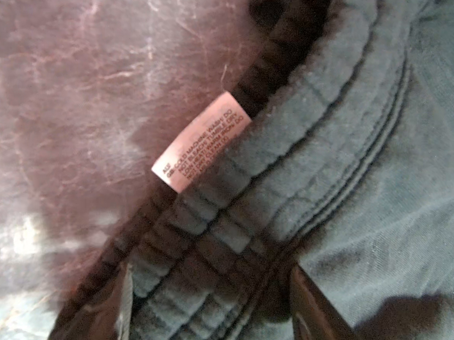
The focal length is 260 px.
[request] How far are the pincers' tips from the white care label? Report lengths in cm. Leave out the unit.
[reply] 4.8
